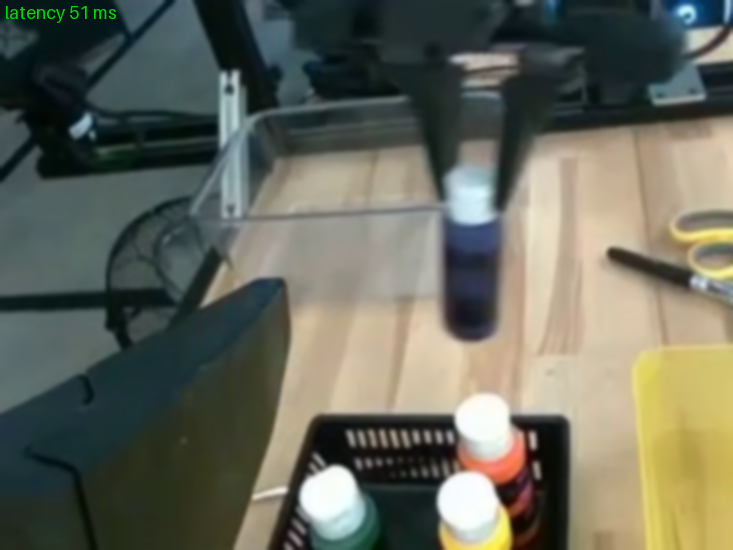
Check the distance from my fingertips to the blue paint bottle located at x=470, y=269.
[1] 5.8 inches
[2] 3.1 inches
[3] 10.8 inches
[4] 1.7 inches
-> 3
